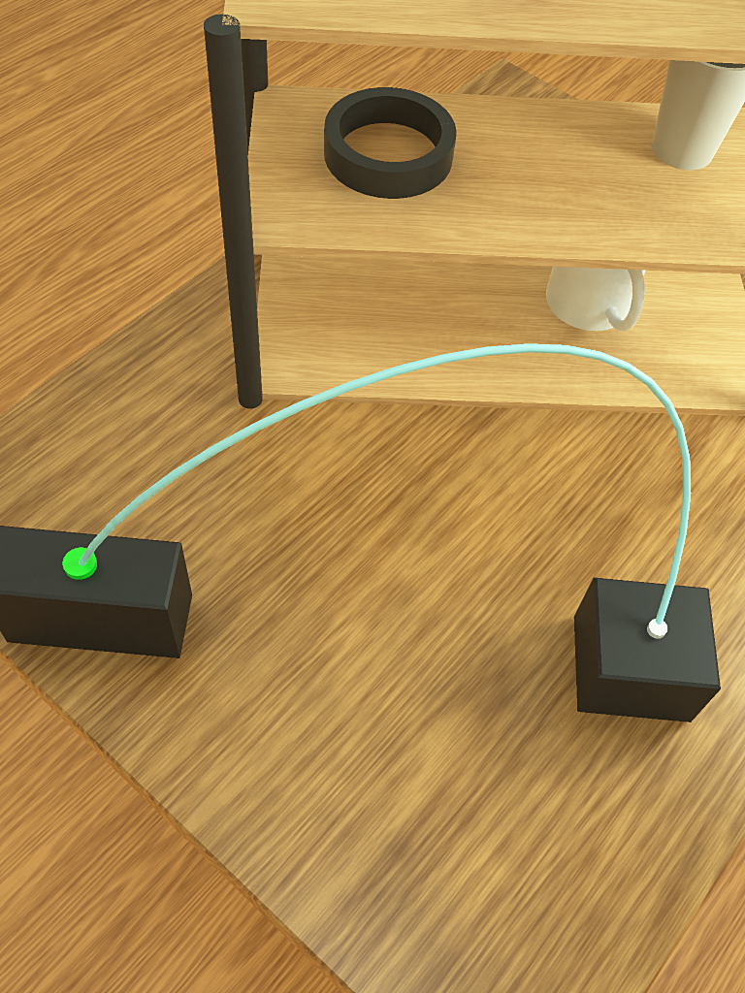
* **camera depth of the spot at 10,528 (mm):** 671
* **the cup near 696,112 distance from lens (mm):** 722
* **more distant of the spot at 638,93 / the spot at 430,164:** spot at 638,93
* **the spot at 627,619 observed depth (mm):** 676
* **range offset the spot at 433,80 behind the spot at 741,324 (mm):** 1283
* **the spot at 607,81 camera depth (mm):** 2225
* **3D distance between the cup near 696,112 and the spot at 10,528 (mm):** 564
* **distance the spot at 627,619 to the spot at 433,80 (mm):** 1813
